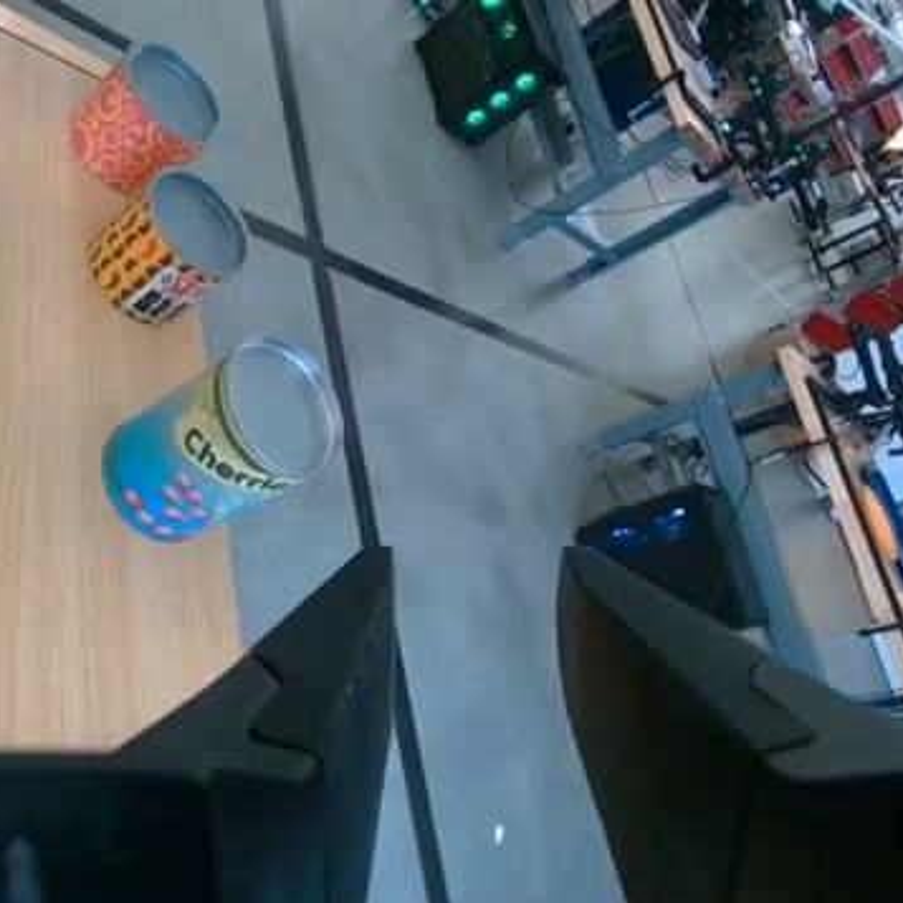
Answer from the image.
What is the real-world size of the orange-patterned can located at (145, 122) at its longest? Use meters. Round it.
0.08 meters.
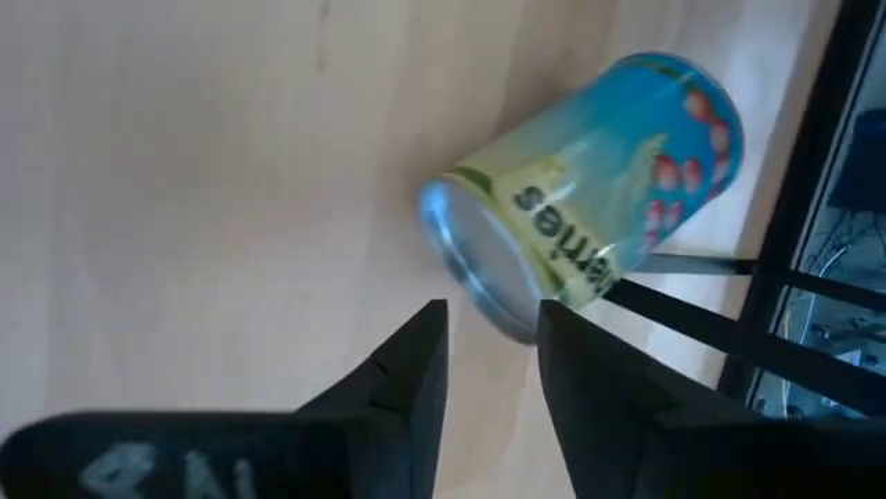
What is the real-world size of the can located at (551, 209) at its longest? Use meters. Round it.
0.11 meters.
